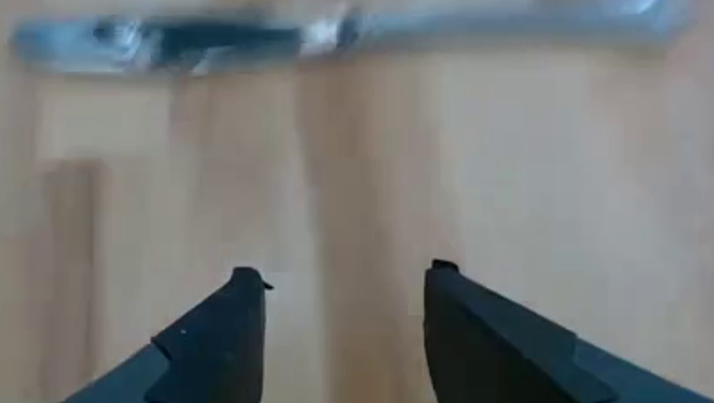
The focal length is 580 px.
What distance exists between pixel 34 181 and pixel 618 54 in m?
0.207

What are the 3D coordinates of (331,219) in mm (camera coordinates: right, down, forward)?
(-9, 6, 186)

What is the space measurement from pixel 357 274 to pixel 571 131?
8.9 cm

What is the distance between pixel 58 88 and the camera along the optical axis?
0.622 ft

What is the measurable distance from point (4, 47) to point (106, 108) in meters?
0.046

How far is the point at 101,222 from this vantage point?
0.583 feet

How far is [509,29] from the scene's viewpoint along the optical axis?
0.215m

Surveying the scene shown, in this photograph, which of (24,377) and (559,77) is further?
(559,77)

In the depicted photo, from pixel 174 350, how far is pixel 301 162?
0.126 meters

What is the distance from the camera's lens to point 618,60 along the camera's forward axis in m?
0.216

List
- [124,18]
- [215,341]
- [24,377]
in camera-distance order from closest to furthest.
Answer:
[215,341] < [24,377] < [124,18]

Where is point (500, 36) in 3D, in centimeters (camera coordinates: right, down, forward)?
(5.1, -5.9, 21.3)

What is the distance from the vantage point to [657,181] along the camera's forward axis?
20.2cm

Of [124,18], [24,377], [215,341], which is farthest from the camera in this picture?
[124,18]

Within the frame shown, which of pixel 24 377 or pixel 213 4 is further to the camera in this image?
pixel 213 4

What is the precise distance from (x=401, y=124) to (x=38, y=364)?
0.137 meters

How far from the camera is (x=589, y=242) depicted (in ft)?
0.635

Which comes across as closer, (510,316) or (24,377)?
(510,316)

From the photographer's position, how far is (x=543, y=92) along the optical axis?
20.8cm

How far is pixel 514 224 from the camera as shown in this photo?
19.2 cm

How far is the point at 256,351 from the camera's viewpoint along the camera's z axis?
89 millimetres

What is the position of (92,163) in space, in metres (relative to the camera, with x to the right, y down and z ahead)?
(-0.088, -0.012, 0.183)

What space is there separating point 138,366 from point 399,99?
152 millimetres
